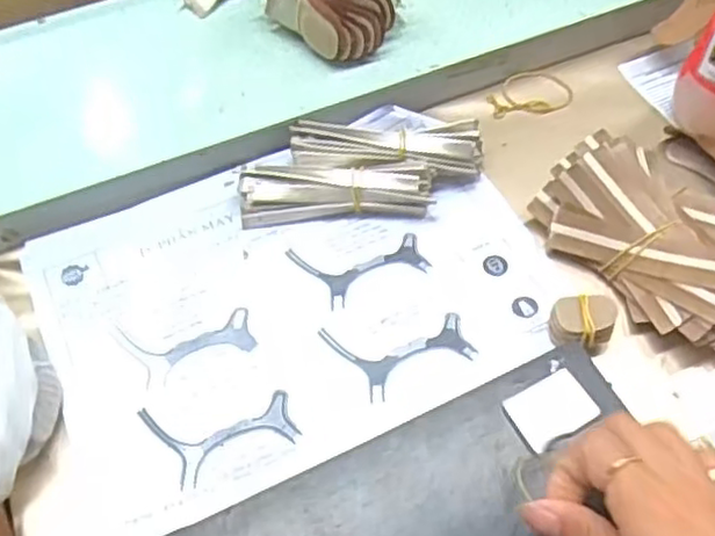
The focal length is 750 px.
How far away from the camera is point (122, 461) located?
0.414m

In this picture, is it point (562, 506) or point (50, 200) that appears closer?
point (562, 506)

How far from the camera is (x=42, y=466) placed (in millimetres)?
419

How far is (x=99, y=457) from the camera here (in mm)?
416

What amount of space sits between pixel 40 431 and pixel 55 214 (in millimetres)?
158

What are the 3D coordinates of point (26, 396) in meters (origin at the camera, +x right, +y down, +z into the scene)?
(-0.176, 0.068, 0.402)

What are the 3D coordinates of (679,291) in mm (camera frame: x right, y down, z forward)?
(182, 13, 425)

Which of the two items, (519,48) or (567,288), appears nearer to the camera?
(567,288)

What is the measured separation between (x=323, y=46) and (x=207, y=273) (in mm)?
184

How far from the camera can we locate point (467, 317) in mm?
455

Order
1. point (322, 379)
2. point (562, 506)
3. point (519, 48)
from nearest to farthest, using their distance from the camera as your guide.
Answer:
point (562, 506)
point (322, 379)
point (519, 48)

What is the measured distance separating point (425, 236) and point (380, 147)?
2.61 inches

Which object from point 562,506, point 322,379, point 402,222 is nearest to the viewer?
point 562,506

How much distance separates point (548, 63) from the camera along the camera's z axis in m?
0.567

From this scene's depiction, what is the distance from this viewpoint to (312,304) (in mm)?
464

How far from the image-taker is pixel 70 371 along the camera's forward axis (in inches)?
17.63

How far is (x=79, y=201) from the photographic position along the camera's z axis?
0.510 m

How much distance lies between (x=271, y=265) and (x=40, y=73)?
24.7 centimetres

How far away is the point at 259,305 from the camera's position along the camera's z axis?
46.6cm

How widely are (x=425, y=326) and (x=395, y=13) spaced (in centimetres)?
23.7

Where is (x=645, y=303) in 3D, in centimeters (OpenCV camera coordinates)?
(16.8, 2.1, 43.8)

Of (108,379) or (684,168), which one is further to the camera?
(684,168)

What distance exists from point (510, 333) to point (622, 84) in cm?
23.7
